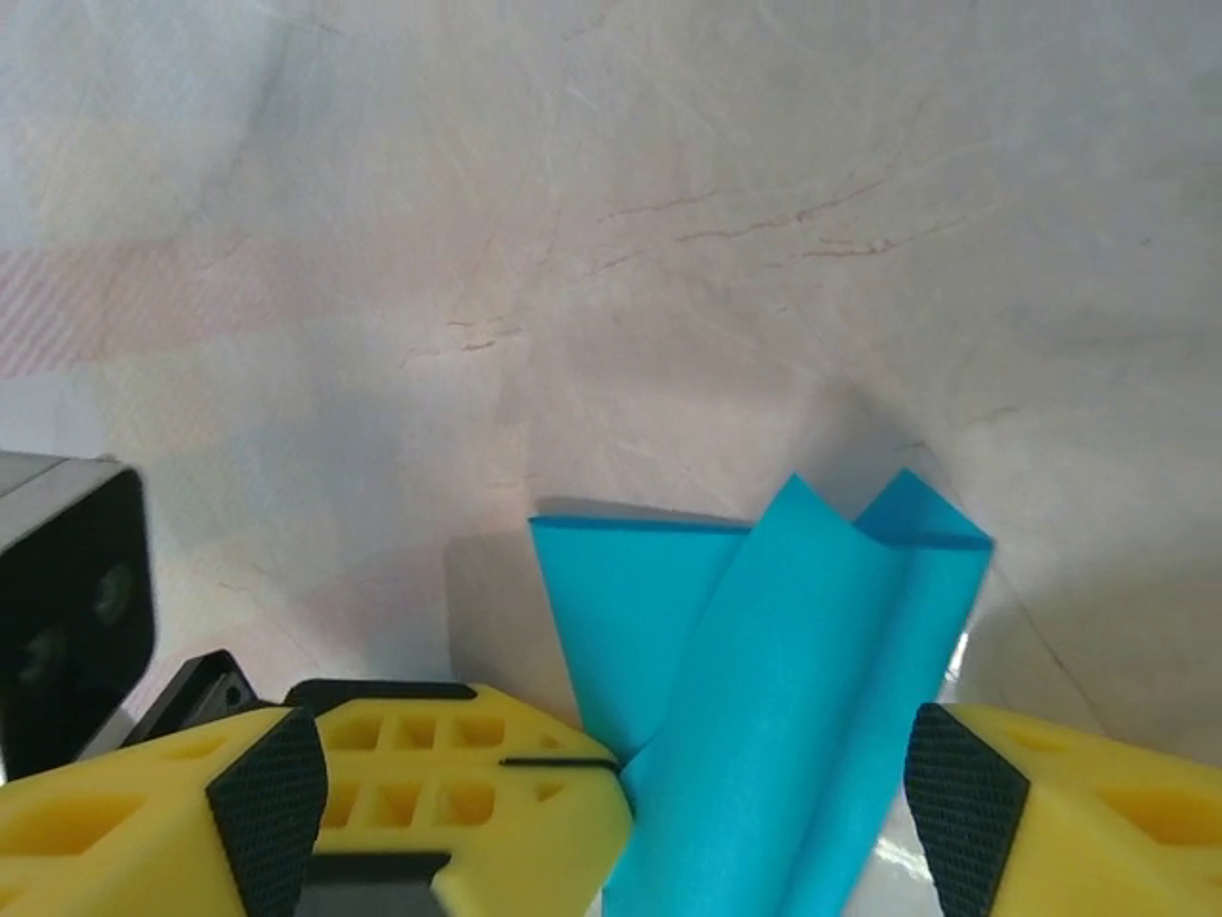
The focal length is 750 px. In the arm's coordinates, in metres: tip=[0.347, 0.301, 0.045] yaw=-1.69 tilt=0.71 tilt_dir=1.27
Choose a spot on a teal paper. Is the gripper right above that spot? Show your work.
Teal paper: at (778, 650)
Going straight down, the gripper lands at: (728, 649)
Error right in the image ≈ 0.009 m
Error up in the image ≈ 0.004 m
Image right, in the arm's axes = (cos(yaw), sin(yaw)) = (cos(-1.69), sin(-1.69)) = (-0.119, -0.993)
Image up, in the arm's axes = (-sin(yaw), cos(yaw)) = (0.993, -0.119)
Move = error right × image right + error up × image up = 0.009 × (-0.119, -0.993) + 0.004 × (0.993, -0.119) = (0.003, -0.009) m
Target = tip + move = (0.347, 0.301) + (0.003, -0.009) = (0.350, 0.292) m
Distance to move = √(0.003² + (-0.009)²) = 0.009 m
Lined up (within 0.02 m)? 0.009 < 0.02, so yes
